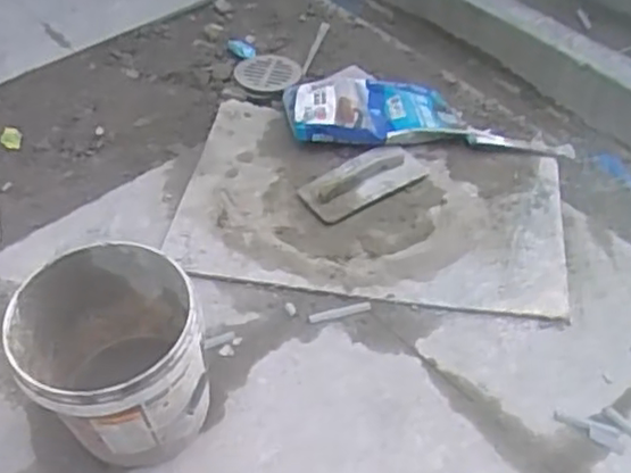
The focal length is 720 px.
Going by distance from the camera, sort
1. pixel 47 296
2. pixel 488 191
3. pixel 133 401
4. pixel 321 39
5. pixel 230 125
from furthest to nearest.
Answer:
1. pixel 321 39
2. pixel 230 125
3. pixel 488 191
4. pixel 47 296
5. pixel 133 401

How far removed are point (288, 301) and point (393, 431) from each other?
354 millimetres

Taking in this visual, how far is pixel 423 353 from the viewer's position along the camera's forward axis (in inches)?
56.59

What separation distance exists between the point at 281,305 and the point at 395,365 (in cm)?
27.1

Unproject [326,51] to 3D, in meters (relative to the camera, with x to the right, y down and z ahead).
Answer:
(0.033, -0.523, 2.050)

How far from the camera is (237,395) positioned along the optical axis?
1400mm

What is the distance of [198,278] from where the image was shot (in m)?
1.555

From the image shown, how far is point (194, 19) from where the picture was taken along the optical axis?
85.04 inches

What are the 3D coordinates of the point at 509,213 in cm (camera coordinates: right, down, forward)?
(43.6, -5.2, 160.8)

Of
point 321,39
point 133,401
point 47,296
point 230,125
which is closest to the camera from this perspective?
point 133,401

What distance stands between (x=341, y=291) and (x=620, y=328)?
1.849 feet

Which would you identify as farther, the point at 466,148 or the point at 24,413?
the point at 466,148

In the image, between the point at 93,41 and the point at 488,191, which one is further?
the point at 93,41

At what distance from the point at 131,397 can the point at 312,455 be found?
1.281 ft

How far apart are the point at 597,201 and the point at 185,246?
3.073ft

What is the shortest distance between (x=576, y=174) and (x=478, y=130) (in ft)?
0.843

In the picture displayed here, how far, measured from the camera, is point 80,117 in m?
1.974

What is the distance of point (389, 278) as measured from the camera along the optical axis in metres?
1.517

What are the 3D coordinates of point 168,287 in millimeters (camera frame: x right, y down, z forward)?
(-257, 89, 1282)

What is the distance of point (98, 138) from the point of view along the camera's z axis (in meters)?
1.928

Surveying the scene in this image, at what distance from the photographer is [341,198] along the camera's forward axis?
64.46 inches

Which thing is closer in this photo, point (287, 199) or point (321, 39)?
point (287, 199)

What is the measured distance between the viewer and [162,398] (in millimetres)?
1154
